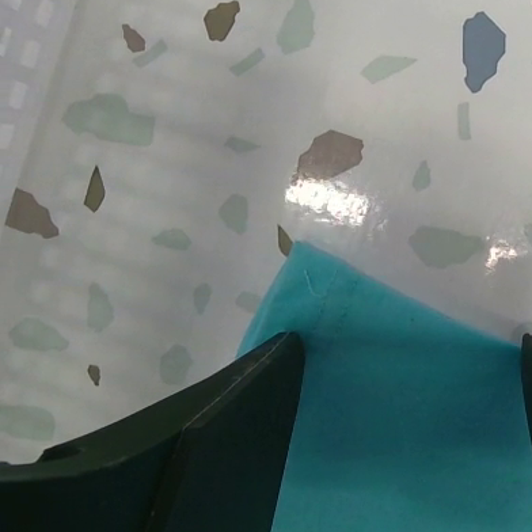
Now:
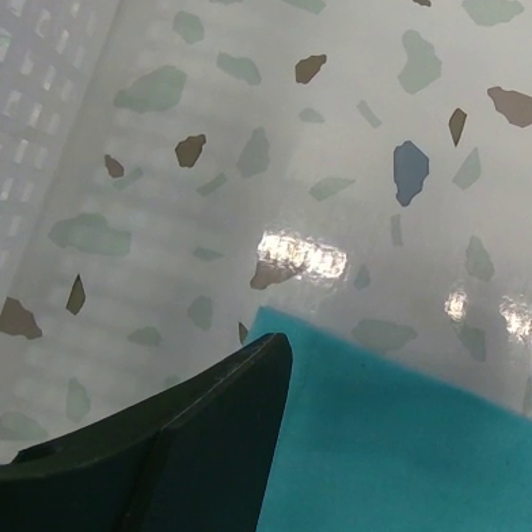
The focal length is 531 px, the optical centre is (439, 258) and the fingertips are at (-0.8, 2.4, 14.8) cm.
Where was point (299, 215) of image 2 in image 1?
[349, 100]
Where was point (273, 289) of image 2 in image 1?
[317, 187]
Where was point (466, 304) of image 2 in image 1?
out of view
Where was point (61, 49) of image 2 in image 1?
out of view
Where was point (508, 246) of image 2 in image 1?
out of view
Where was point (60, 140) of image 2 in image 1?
out of view
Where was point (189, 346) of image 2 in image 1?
[221, 252]
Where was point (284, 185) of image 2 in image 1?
[331, 64]
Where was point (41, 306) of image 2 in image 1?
[56, 200]
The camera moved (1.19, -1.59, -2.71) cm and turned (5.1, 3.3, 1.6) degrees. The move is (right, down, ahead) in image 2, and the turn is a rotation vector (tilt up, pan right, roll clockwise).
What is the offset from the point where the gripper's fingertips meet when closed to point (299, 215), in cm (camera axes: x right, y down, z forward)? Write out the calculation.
In image 1: (349, 100)
Lens distortion: small
Corrected for the turn = (349, 100) rotated by (-5.1, -3.3, -1.6) degrees = (316, 152)
Parallax in y = 152 − 215 = -63 px
Pixels from centre = 152 − 258 = -106 px
Depth = (focal length × move down − pixels from centre × move ahead) / parallax = (531 × (-1.59) − (-106) × (-2.71)) / (-63) = (-844.29 − 287.26) / (-63) = -1131.55 / (-63) = 18.0 cm
Right of the camera = (x − centre x) × depth / focal length = (299 − 439) × 18.0 / 531 = -4.7 cm
Down from the camera = (y − centre y) × depth / focal length = (215 − 258) × 18.0 / 531 = -1.5 cm
From the fingertips = (right, down, depth) − fingertips = (-4.7, -1.5, 18.0) − (-0.8, 2.4, 14.8) = (-3.9, -3.9, 3.2) cm
Between the fingers? no
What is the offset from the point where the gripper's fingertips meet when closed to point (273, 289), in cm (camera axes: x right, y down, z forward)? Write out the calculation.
In image 1: (317, 187)
Lens distortion: small
Corrected for the turn = (317, 187) rotated by (-5.1, -3.3, -1.6) degrees = (284, 238)
Parallax in y = 238 − 289 = -51 px
Pixels from centre = 238 − 258 = -20 px
Depth = (focal length × move down − pixels from centre × move ahead) / parallax = (531 × (-1.59) − (-20) × (-2.71)) / (-51) = (-844.29 − 54.2) / (-51) = -898.49 / (-51) = 17.6 cm
Right of the camera = (x − centre x) × depth / focal length = (273 − 439) × 17.6 / 531 = -5.5 cm
Down from the camera = (y − centre y) × depth / focal length = (289 − 258) × 17.6 / 531 = 1.0 cm
From the fingertips = (right, down, depth) − fingertips = (-5.5, 1.0, 17.6) − (-0.8, 2.4, 14.8) = (-4.7, -1.4, 2.8) cm
Between the fingers? no
